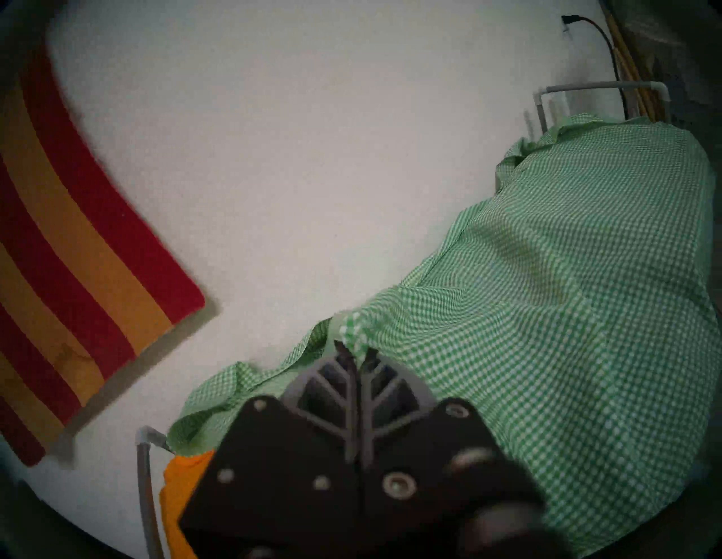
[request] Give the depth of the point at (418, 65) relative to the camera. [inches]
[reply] Roughly 14.8 inches.
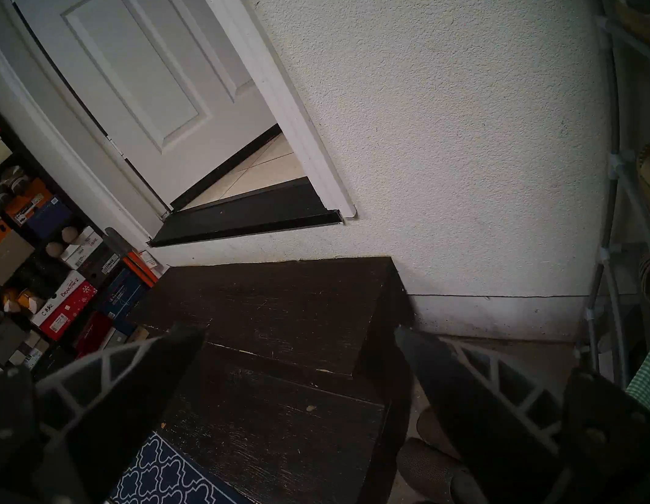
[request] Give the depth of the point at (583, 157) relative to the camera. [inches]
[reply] Roughly 14.2 inches.
